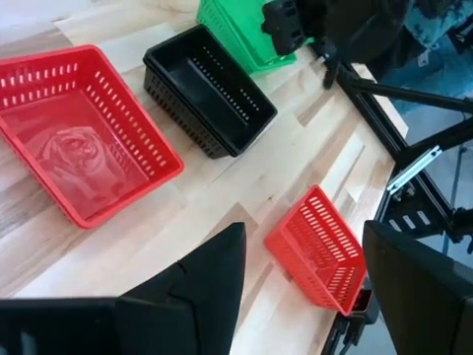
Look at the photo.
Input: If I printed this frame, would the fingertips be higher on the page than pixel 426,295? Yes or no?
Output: Yes.
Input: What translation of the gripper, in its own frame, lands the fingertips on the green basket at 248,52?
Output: Move 51 mm to the left, 73 mm up and 425 mm forward.
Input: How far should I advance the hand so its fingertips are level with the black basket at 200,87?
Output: That'd be 381 mm.
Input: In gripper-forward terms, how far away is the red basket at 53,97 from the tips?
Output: That'd be 244 mm.
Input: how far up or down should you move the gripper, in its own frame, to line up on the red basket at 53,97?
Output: For the arm to point straight at the red basket at 53,97, its up/down shift in gripper coordinates is 25 mm up.
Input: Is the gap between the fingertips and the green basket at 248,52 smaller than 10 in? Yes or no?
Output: No.
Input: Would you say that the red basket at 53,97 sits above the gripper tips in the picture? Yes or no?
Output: Yes.
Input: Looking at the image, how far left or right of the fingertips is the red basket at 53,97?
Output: Probably 243 mm to the left.
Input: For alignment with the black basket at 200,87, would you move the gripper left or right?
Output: left
